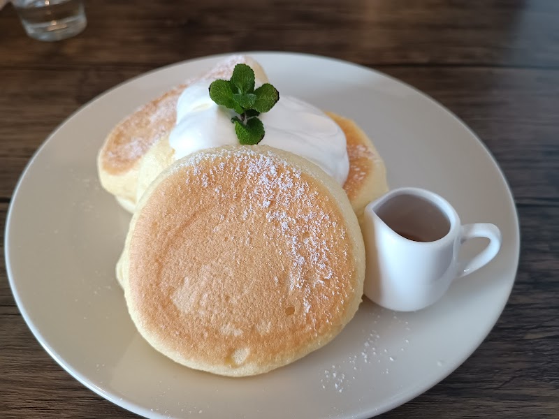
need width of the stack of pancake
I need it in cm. 14.9
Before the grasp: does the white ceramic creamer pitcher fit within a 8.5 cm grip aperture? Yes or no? yes
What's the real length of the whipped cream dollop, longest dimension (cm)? 9.2
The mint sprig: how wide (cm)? 4.2
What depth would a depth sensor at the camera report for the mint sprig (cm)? 40.1
